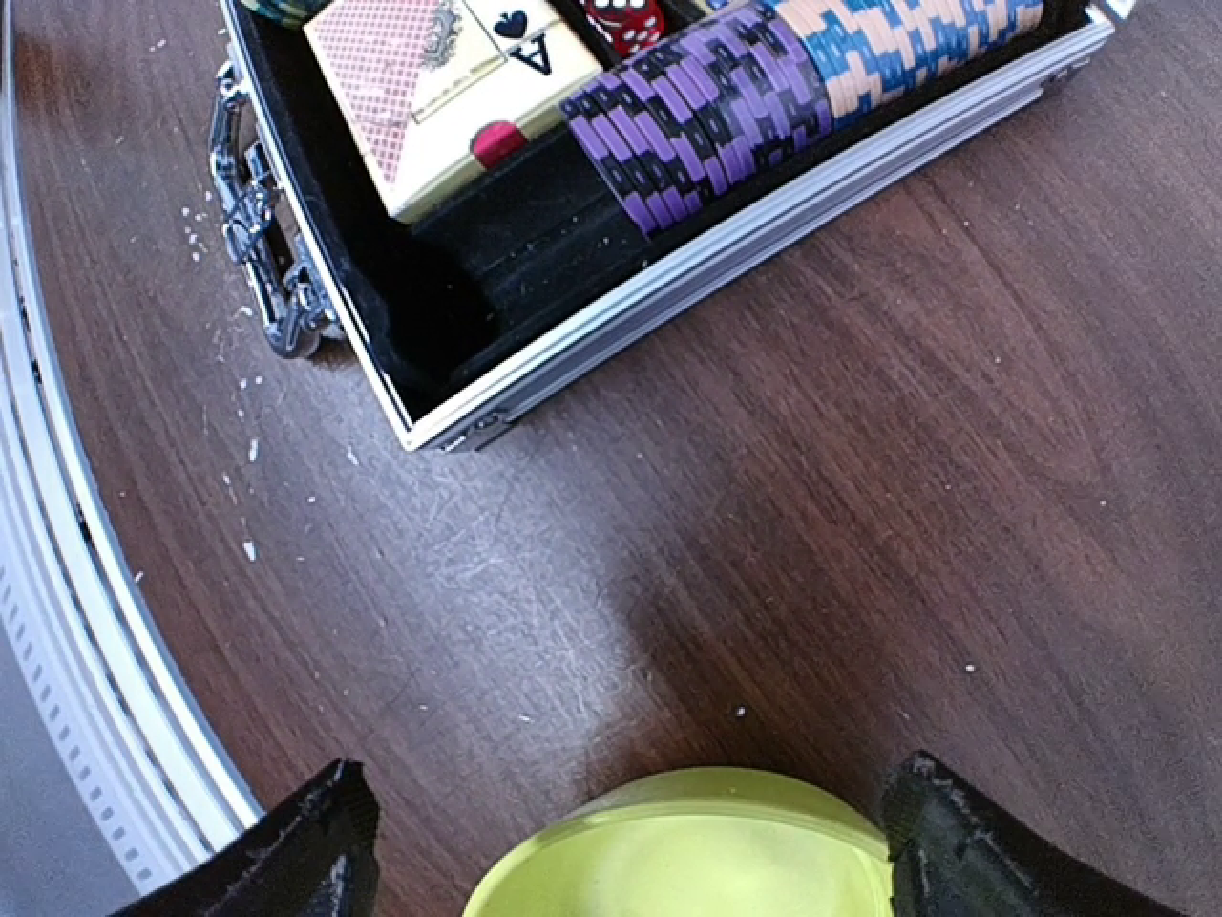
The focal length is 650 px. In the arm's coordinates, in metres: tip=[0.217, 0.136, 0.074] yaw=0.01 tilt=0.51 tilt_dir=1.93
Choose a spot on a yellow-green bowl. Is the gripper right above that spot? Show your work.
Yellow-green bowl: pixel (707, 841)
Spot straight below the gripper: (680, 683)
Error right in the picture ~ 0.008 m
Error up in the picture ~ -0.045 m
Picture right, in the arm's axes = (cos(yaw), sin(yaw)) = (cos(0.01), sin(0.01)) = (1.000, 0.010)
Picture up, in the arm's axes = (-sin(yaw), cos(yaw)) = (-0.010, 1.000)
Move = error right * picture right + error up * picture up = 0.008 * (1.000, 0.010) + (-0.045) * (-0.010, 1.000) = (0.008, -0.045) m
Target = tip + move = (0.217, 0.136) + (0.008, -0.045) = (0.225, 0.091) m
Distance to move = sqrt(0.008**2 + (-0.045)**2) = 0.046 m
Lined up (within 0.02 m)? 0.046 >= 0.02, so no
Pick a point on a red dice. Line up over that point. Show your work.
Red dice: pixel (631, 23)
Spot straight below the gripper: (680, 683)
Error right in the picture ~ -0.004 m
Error up in the picture ~ 0.170 m
Picture right, in the arm's axes = (cos(yaw), sin(yaw)) = (cos(0.01), sin(0.01)) = (1.000, 0.010)
Picture up, in the arm's axes = (-sin(yaw), cos(yaw)) = (-0.010, 1.000)
Move = error right * picture right + error up * picture up = -0.004 * (1.000, 0.010) + 0.170 * (-0.010, 1.000) = (-0.006, 0.170) m
Target = tip + move = (0.217, 0.136) + (-0.006, 0.170) = (0.211, 0.306) m
Distance to move = sqrt((-0.006)**2 + 0.170**2) = 0.170 m
Lined up to begin with (within 0.02 m)? 0.170 >= 0.02, so no
